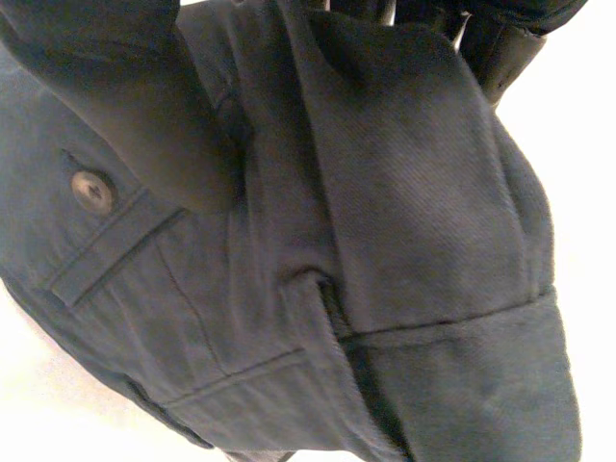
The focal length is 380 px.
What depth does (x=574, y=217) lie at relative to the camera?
587 mm
